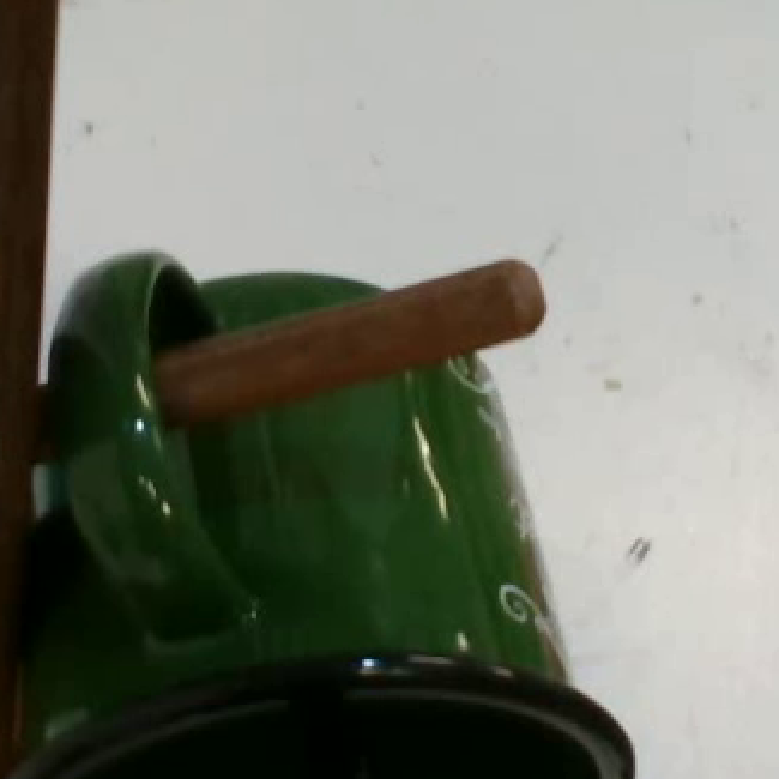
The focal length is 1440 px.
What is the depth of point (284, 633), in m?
0.179
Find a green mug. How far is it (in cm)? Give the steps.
Position in the image: (327, 552)
Edge pixels: (29, 570), (546, 589)
Span in the image = sqrt((546 - 29)**2 + (589 - 570)**2) = 517 px
Real span ~ 7.2 cm
Depth = focal length * real span / span in the image = 1440 * 7.2 / 517 = 20.1 cm
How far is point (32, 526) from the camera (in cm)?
18.7
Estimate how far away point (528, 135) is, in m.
0.437
